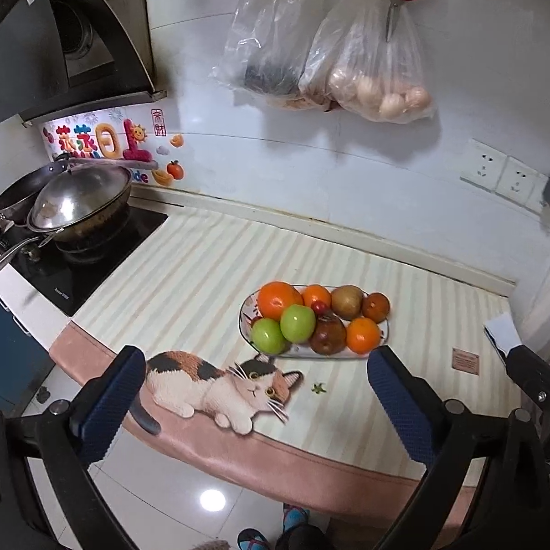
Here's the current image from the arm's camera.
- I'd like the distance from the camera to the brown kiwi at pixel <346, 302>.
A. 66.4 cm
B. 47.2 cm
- B
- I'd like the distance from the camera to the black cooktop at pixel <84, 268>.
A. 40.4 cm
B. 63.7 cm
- B
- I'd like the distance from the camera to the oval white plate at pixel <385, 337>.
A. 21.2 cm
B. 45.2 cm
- B
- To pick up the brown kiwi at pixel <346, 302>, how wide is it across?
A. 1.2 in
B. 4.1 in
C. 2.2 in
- C
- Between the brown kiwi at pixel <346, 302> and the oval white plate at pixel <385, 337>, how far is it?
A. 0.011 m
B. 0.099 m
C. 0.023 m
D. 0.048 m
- B
